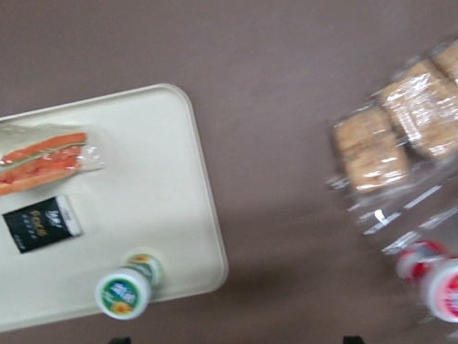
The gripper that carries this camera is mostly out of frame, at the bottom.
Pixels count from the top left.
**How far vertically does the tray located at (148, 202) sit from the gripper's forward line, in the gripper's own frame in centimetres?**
3.2 centimetres up

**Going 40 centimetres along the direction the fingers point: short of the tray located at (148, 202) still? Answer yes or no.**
No

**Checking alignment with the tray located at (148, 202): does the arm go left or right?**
Left

